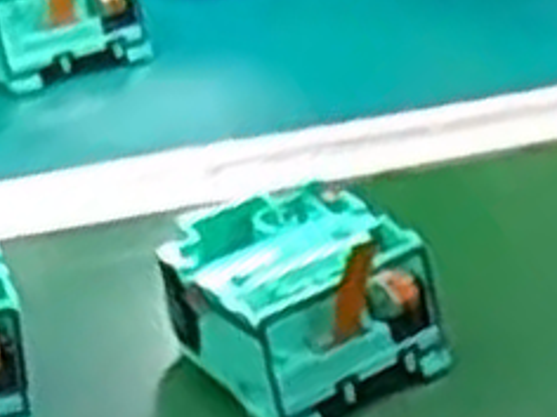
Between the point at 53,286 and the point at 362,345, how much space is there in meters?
0.119

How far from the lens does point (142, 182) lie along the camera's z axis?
0.645 metres

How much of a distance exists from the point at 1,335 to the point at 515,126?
0.280m

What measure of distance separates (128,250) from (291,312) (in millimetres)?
100

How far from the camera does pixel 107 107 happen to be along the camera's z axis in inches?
28.86

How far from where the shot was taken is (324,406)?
0.538 metres

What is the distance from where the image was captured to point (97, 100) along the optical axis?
73.1 cm

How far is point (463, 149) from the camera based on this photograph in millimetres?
700

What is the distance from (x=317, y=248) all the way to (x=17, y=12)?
232 mm

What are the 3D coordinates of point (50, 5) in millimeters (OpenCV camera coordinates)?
(-98, -87, 725)

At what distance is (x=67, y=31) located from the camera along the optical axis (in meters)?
0.730

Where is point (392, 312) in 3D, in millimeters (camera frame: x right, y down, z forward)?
(38, 34, 554)

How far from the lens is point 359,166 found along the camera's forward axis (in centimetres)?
68.2

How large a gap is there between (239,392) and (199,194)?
12.5 centimetres

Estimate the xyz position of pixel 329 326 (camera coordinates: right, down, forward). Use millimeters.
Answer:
(16, 38, 541)

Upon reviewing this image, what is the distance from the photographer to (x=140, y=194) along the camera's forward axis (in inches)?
25.21

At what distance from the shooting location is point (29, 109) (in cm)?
71.6
